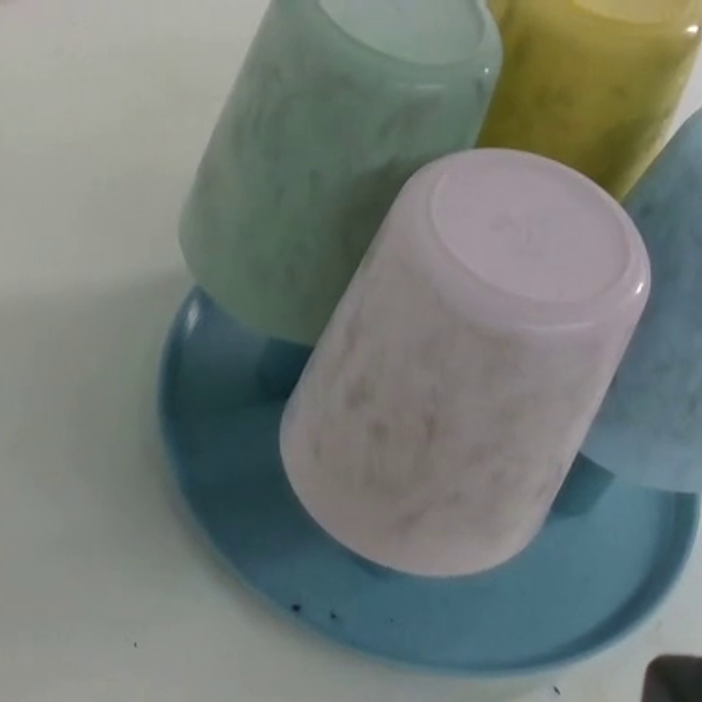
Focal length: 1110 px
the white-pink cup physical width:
7 cm.
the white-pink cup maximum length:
11 cm.
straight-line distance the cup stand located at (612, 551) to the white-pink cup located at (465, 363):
19 cm.
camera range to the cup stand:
40 cm.
